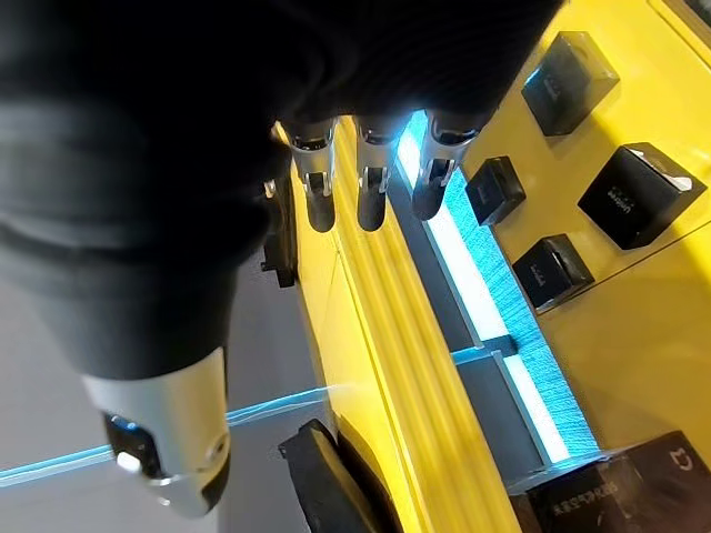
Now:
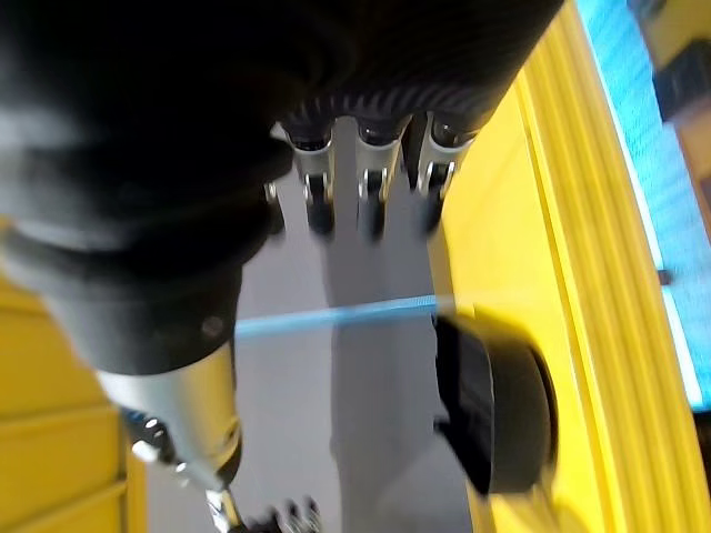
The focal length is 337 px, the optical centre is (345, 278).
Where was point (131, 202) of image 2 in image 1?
on the gripper
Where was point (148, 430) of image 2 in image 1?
on the gripper
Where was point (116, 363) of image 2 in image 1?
on the gripper
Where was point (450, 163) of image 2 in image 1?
on the gripper
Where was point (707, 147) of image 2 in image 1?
[515, 241]
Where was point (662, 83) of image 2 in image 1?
[476, 194]
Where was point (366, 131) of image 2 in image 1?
on the gripper
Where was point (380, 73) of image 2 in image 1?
on the gripper
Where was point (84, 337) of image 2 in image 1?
on the gripper
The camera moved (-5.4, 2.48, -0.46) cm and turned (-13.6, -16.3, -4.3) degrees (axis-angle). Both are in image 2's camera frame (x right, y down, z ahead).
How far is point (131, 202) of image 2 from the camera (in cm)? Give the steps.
Match in image 1: it moves with the camera, so can't triangulate
Depth ~ 4.6 cm
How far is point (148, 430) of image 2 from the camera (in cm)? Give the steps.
Match in image 1: it moves with the camera, so can't triangulate
Depth ~ 11.0 cm
